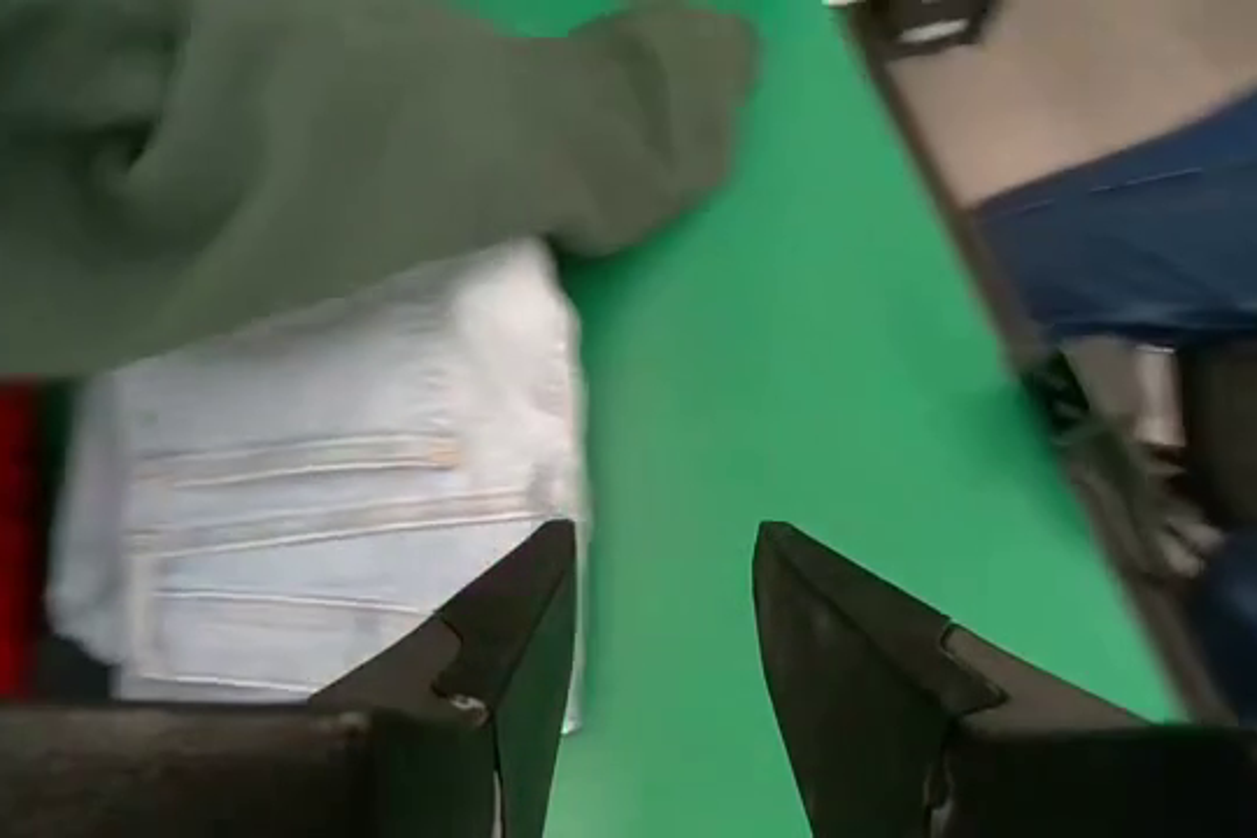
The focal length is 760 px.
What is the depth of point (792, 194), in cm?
46.9
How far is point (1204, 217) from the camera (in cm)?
58.9
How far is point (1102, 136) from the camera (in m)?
1.44
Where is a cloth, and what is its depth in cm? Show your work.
Position in the image: (327, 457)
Edges: (53, 586), (580, 409)
Apparent size = √((580 - 53)² + (586 - 409)²) = 556 px
True size ≈ 26.3 cm
Distance from the camera = focal length · true size / apparent size = 760 · 26.3 / 556 = 35.9 cm
